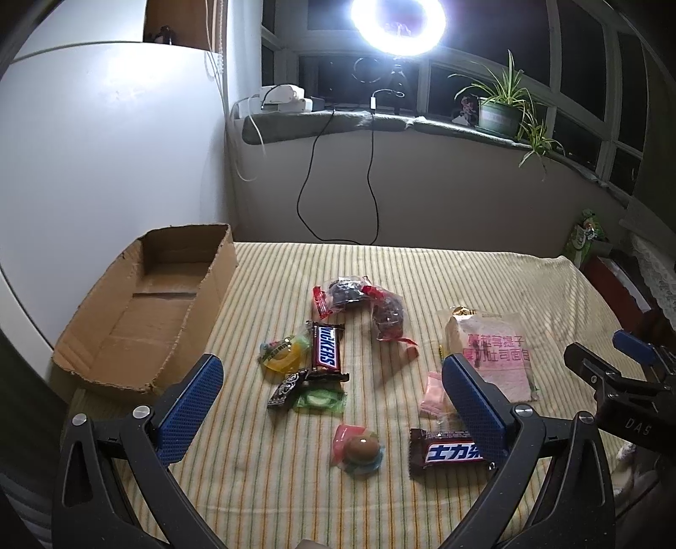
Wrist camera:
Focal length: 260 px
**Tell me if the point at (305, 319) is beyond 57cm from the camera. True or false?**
false

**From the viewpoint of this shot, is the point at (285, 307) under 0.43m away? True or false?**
true

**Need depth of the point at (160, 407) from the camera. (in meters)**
~0.063m

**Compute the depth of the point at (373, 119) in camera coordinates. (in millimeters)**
~530mm

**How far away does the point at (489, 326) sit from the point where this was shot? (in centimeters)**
~22.0cm

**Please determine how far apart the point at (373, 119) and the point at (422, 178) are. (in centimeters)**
~19.7cm

